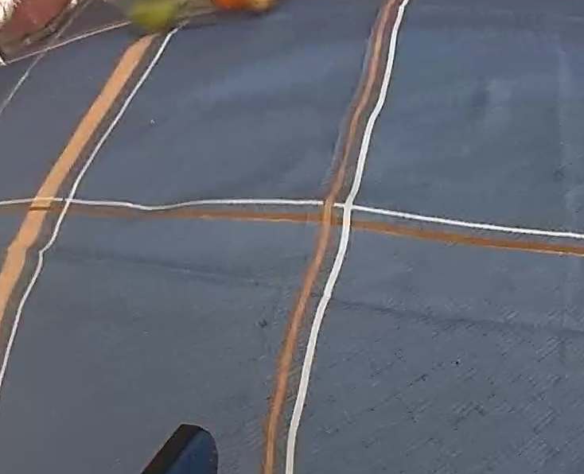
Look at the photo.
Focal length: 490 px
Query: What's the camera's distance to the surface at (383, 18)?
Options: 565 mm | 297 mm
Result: 297 mm
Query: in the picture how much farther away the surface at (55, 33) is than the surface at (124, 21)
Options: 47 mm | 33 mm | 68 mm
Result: 68 mm
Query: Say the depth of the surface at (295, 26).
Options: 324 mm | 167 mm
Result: 324 mm
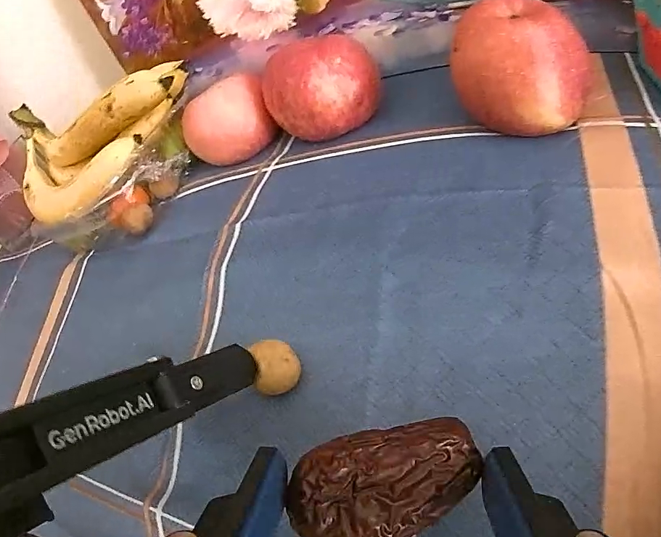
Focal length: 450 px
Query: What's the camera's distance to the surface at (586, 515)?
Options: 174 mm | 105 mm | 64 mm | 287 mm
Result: 105 mm
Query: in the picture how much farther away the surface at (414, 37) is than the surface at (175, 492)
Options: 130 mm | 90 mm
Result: 90 mm
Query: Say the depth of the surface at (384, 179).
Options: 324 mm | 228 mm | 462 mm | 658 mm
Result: 228 mm
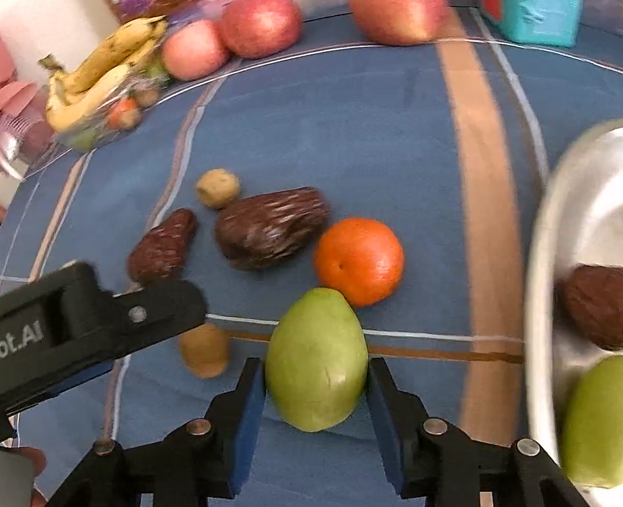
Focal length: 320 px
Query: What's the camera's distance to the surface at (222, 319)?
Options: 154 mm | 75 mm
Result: 154 mm
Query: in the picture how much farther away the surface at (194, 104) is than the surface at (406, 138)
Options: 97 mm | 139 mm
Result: 97 mm
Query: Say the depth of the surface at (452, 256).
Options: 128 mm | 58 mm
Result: 128 mm
